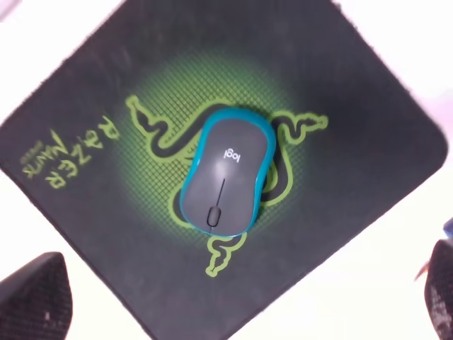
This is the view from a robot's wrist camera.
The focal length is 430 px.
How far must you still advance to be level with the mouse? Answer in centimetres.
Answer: 17.0cm
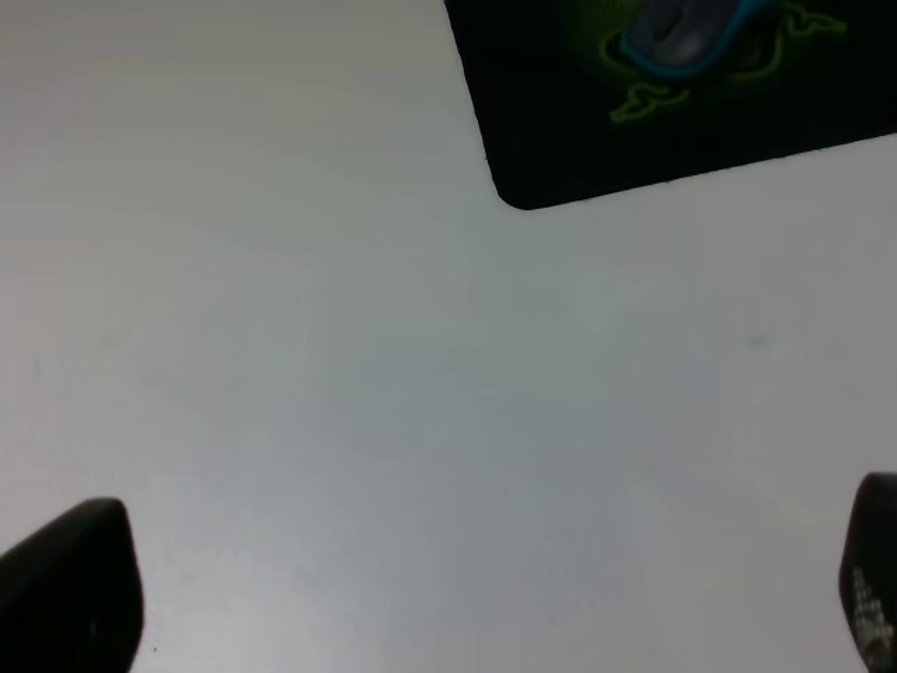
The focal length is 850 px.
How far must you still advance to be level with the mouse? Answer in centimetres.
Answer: 40.2cm
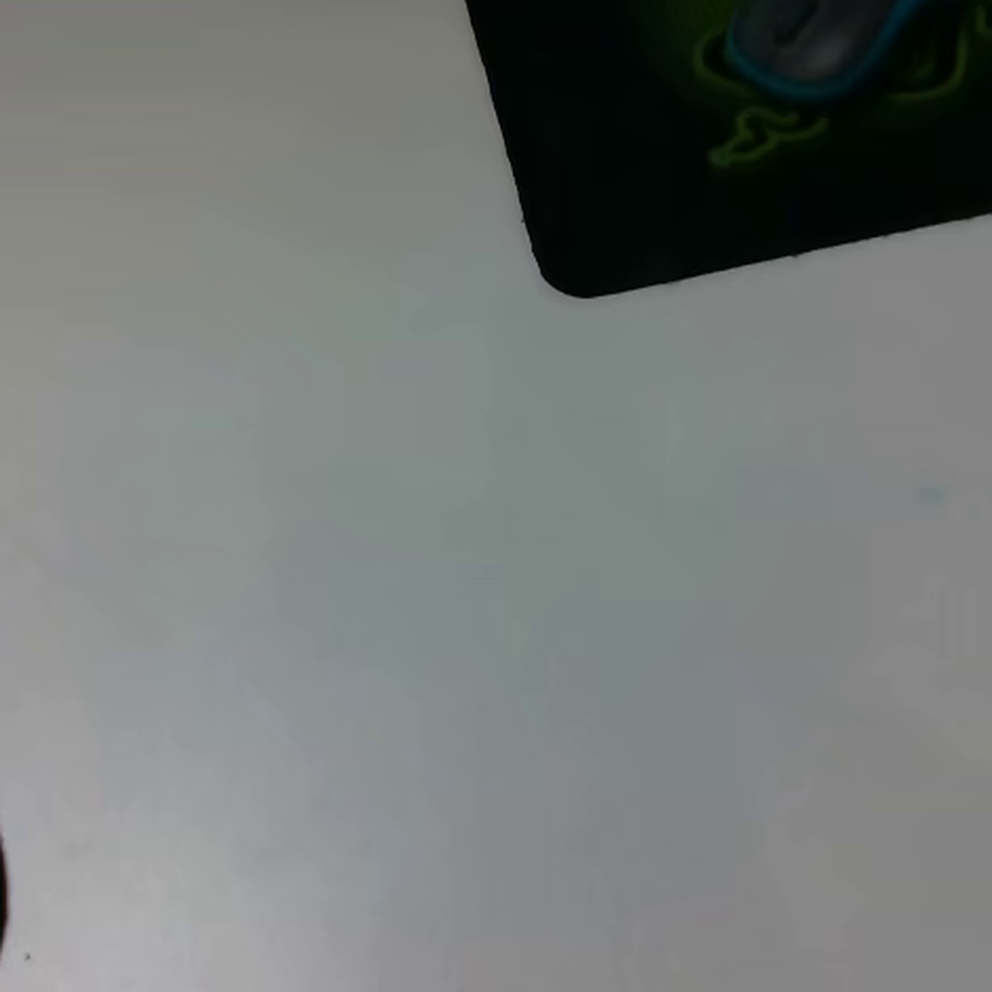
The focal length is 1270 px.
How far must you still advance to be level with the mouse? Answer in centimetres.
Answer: 40.3cm
